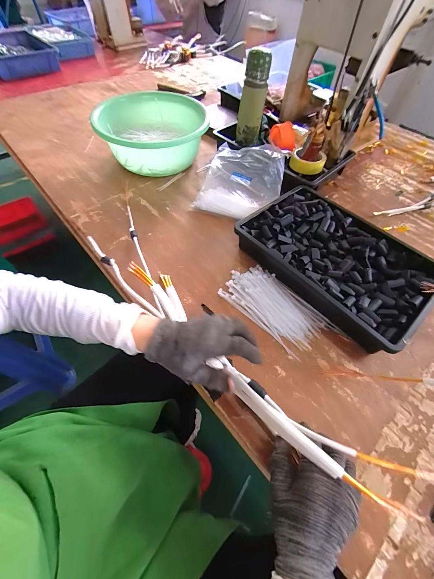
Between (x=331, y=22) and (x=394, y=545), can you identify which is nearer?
(x=394, y=545)

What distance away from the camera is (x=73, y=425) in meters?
0.412

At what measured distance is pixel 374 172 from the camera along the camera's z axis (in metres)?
0.761

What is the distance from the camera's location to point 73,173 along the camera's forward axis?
689 millimetres

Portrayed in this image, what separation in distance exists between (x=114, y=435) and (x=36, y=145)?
2.891ft

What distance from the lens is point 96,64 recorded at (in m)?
1.270

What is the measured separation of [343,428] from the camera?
35.9cm

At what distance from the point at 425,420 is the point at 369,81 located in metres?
0.811

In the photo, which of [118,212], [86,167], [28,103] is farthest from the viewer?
[28,103]

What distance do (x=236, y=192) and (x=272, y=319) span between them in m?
0.342

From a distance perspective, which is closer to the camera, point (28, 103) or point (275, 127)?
point (275, 127)

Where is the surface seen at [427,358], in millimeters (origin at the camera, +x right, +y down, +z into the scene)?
(374, 122, 427)

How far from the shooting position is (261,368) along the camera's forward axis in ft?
1.345

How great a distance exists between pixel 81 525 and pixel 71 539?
0.015 metres

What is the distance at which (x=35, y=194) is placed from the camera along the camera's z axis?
1.690 metres

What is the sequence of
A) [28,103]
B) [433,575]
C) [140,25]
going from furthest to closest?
[140,25], [28,103], [433,575]

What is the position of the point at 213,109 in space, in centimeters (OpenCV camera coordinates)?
(-1.2, -68.3, 91.6)

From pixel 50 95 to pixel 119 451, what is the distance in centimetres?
134.2

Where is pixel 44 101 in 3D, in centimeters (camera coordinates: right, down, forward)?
(-71.5, -78.1, 99.9)

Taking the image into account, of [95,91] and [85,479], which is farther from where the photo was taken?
[95,91]

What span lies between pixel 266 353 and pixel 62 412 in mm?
380

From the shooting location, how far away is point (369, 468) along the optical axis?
338 millimetres

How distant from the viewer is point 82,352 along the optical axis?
3.565ft
